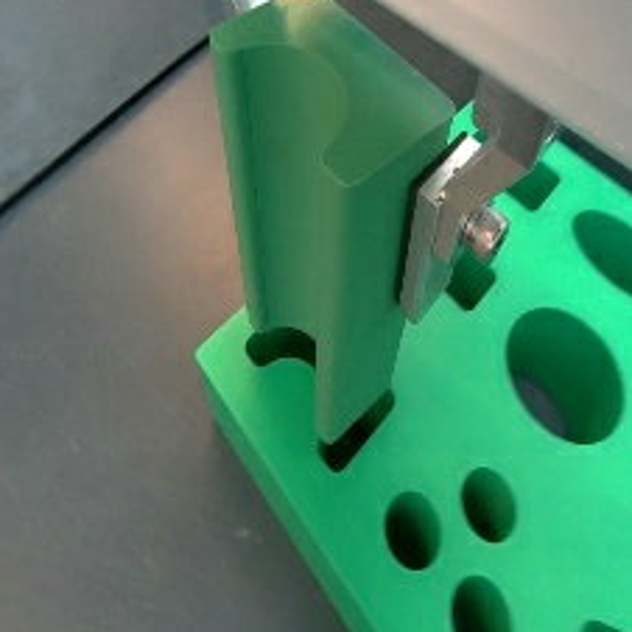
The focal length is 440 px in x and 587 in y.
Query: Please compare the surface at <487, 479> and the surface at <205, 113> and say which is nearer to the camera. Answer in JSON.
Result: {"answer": "surface at <487, 479>"}
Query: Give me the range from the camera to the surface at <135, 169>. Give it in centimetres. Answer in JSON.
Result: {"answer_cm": 31.8}
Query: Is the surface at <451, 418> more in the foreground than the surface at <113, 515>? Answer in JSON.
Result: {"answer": true}
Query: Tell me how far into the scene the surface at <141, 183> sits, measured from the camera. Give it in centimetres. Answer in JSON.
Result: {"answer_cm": 31.2}
